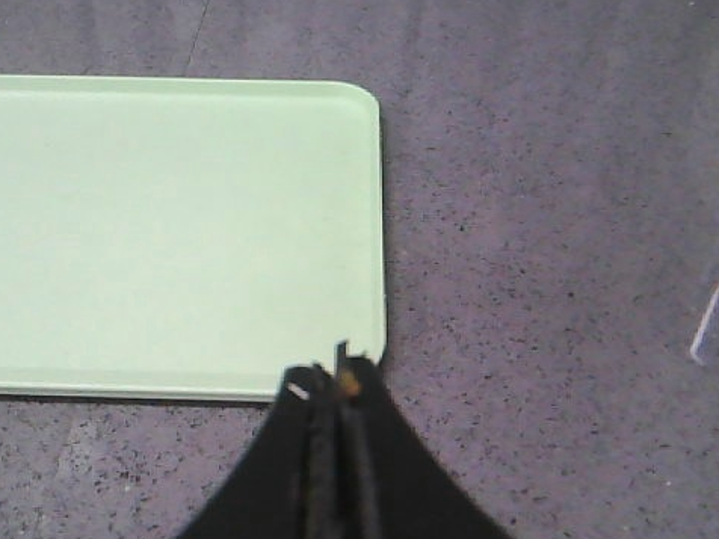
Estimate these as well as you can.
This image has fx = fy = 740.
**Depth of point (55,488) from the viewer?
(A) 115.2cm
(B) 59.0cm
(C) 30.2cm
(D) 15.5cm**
C

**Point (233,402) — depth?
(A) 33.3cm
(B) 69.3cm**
A

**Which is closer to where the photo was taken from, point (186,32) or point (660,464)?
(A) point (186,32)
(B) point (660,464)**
B

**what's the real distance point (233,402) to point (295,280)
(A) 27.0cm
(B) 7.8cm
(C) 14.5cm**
B

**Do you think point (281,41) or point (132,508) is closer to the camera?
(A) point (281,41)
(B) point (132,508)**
B

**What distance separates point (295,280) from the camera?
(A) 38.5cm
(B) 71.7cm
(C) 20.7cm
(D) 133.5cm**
A

